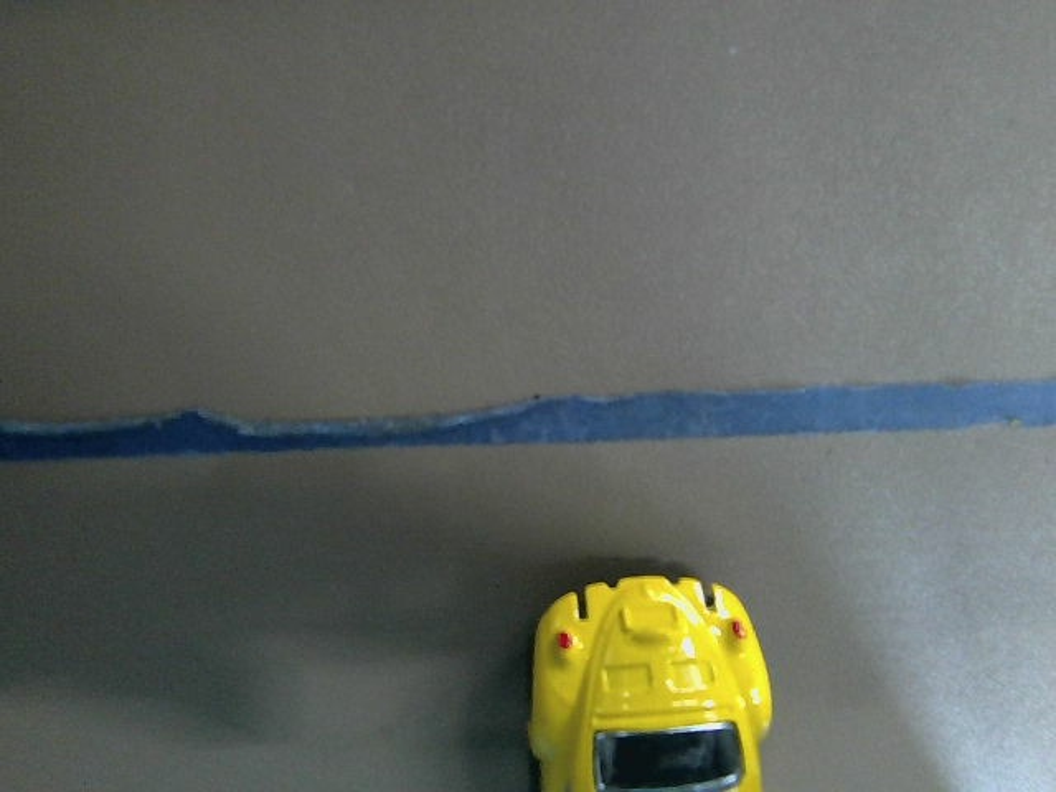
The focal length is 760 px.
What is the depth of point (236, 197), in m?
0.129
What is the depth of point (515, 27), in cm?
12.3
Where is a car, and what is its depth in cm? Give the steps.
Location: (650, 680)
Edges: (533, 683), (769, 683)
Apparent size = 769 - 533 = 236 px
Real size ≈ 4.3 cm
Distance = focal length × real size / apparent size = 760 × 4.3 / 236 = 13.8 cm
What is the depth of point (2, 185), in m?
0.126
